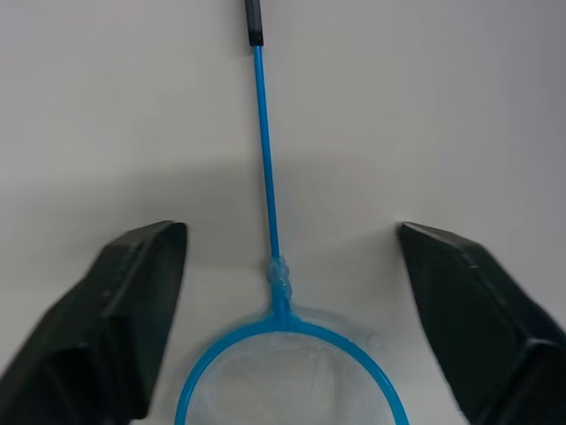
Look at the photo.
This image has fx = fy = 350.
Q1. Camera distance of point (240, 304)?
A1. About 107 millimeters.

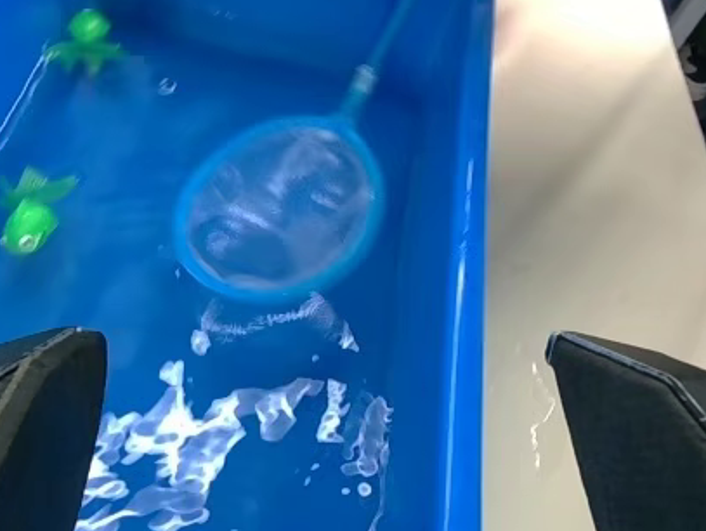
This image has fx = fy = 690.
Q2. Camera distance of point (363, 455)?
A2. About 190 millimeters.

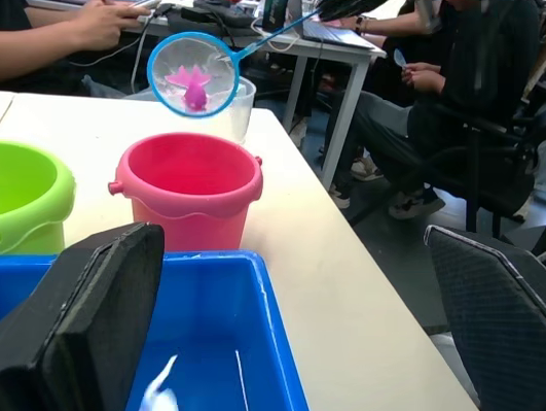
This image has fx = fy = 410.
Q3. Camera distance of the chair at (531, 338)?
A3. About 59 millimeters.

